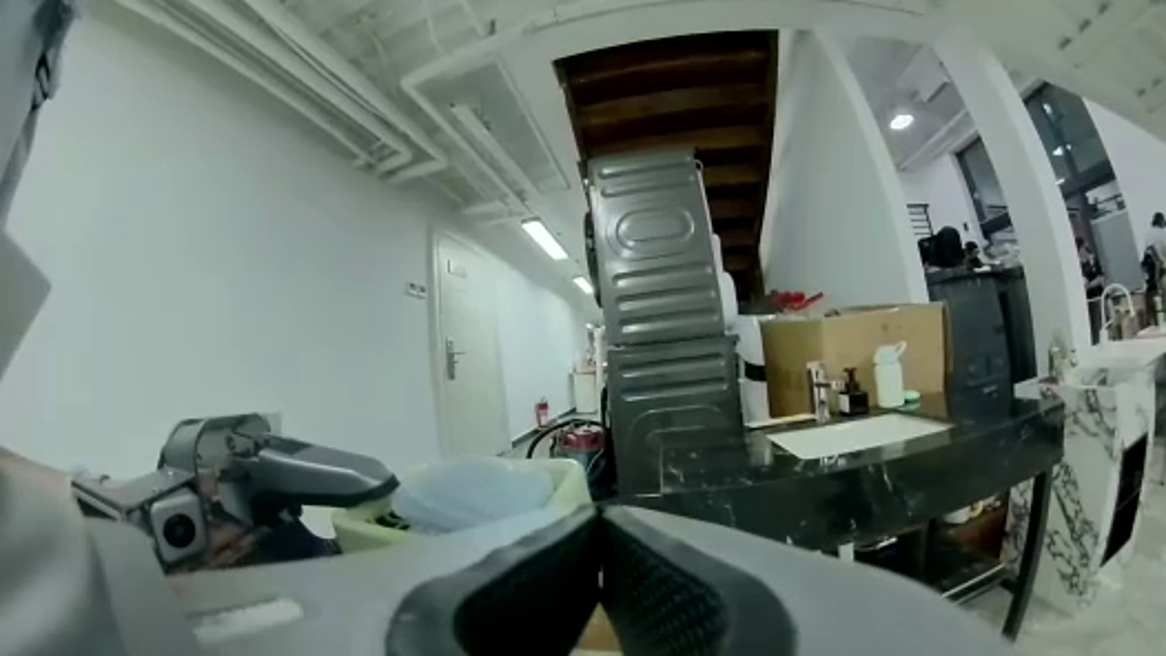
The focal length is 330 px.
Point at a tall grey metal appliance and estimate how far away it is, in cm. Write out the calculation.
Location: (672, 384)
Edge pixels: (607, 326), (723, 313)
Apparent size = √((723 − 607)² + (326 − 313)²) = 117 px
True size ≈ 47.3 cm
Distance = focal length × true size / apparent size = 330 × 47.3 / 117 = 133.4 cm
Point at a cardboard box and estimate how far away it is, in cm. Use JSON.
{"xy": [841, 340], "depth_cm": 94.3}
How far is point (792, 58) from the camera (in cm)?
148.6
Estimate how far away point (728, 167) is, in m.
2.165
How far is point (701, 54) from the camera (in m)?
1.534
